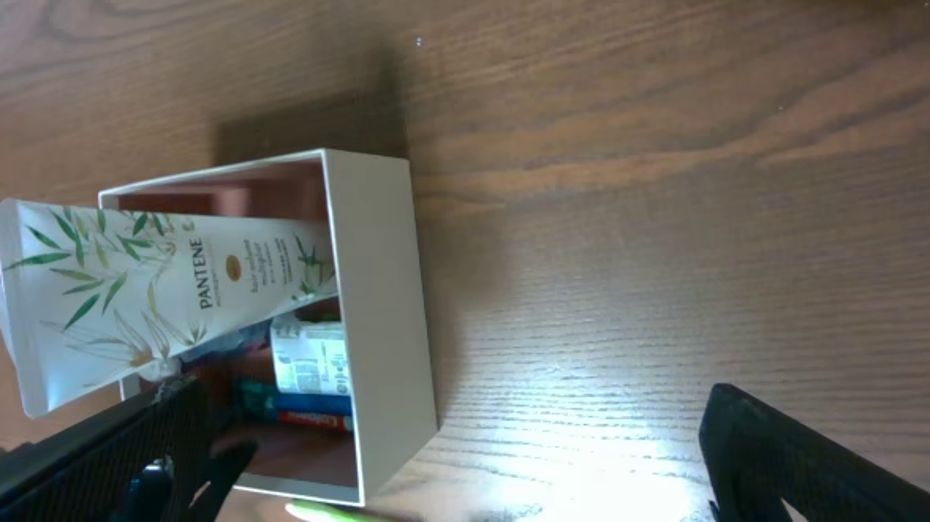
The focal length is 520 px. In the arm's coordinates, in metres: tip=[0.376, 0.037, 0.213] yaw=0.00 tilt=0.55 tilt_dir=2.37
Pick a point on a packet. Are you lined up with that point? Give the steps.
Packet: at (128, 283)
Spot straight below the gripper: (605, 275)
Offset right in the image: about -0.167 m
Offset up in the image: about 0.008 m
Image right, in the arm's axes = (cos(yaw), sin(yaw)) = (cos(0.00), sin(0.00)) = (1.000, 0.000)
Image up, in the arm's axes = (-sin(yaw), cos(yaw)) = (0.000, 1.000)
Move = offset right * image right + offset up * image up = -0.167 * (1.000, 0.000) + 0.008 * (0.000, 1.000) = (-0.167, 0.008) m
Goal = tip + move = (0.376, 0.037) + (-0.167, 0.008) = (0.209, 0.045) m
Length of the move = sqrt((-0.167)^2 + 0.008^2) = 0.167 m
Lined up (within 0.02 m)? 0.167 >= 0.02, so no
